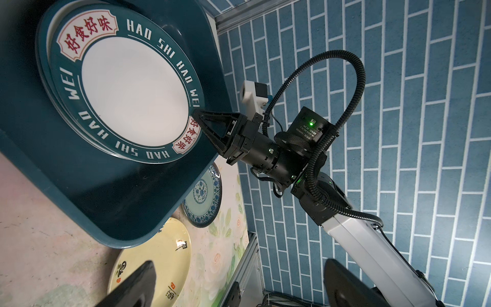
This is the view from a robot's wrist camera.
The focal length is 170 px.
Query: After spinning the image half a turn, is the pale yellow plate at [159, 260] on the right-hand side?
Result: yes
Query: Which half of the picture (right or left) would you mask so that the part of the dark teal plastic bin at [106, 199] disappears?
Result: left
